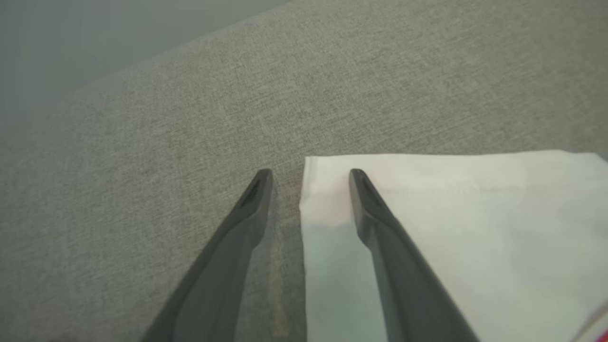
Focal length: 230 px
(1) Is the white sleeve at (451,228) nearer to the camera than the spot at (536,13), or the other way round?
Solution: The closer one is the white sleeve at (451,228).
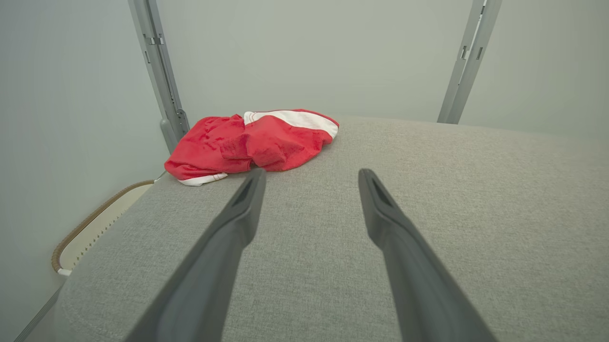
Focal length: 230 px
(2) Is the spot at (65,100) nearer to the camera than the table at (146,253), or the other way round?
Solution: The closer one is the table at (146,253).
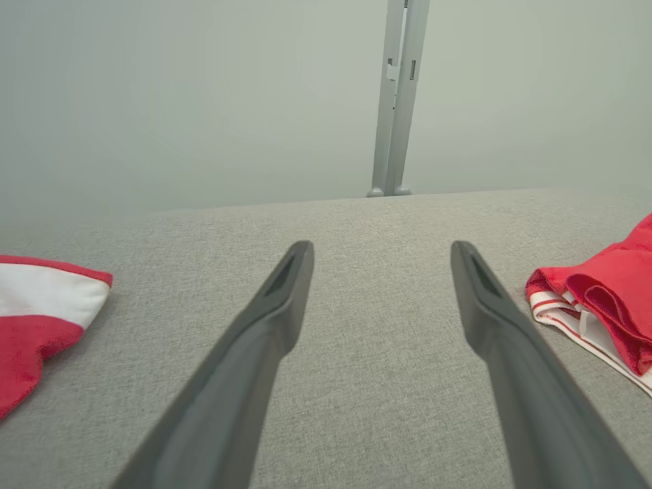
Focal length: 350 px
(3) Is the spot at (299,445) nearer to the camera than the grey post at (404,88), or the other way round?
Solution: The closer one is the spot at (299,445).
